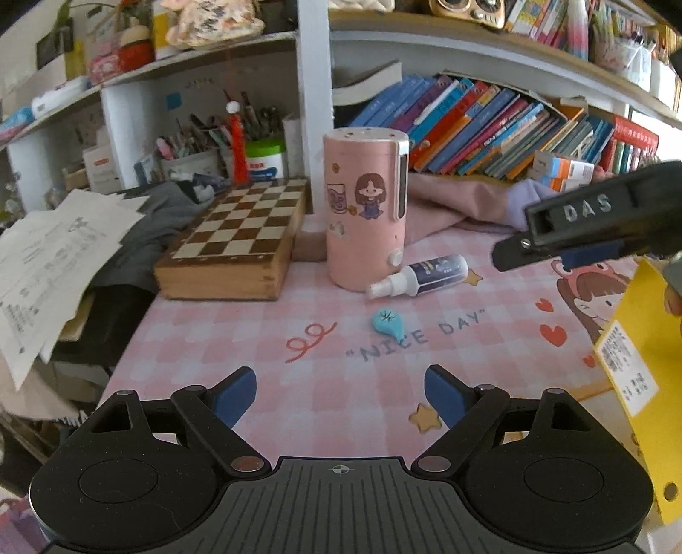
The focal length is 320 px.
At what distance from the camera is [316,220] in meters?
0.46

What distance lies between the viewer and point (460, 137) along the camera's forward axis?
50.4cm

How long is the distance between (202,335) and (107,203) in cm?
32.5

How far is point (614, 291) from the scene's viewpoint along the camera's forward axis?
0.34m

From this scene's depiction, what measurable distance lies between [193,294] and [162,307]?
0.04 meters

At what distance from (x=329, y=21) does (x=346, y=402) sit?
0.50m

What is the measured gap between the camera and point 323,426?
0.22 metres

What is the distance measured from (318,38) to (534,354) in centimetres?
47.1

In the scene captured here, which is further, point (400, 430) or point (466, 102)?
point (466, 102)

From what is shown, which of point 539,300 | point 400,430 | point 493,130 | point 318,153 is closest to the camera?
point 400,430

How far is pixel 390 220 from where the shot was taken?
11.65 inches

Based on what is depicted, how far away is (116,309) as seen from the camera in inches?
12.19

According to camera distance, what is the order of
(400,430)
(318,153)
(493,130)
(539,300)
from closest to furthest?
(400,430) < (539,300) < (318,153) < (493,130)

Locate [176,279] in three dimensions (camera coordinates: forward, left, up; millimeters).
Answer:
(322, 186, 16)

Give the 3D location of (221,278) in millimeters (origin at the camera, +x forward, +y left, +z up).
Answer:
(318, 127, 17)

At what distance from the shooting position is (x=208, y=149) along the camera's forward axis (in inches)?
22.67

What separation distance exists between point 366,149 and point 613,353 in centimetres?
30.5

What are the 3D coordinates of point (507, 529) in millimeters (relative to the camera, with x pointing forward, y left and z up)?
(38, -28, -41)

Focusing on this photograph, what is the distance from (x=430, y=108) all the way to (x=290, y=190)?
0.932 ft

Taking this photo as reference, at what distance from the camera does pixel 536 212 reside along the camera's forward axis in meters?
0.11

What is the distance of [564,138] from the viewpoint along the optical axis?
0.48 m

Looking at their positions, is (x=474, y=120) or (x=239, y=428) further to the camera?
(x=474, y=120)

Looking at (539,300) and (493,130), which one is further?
(493,130)
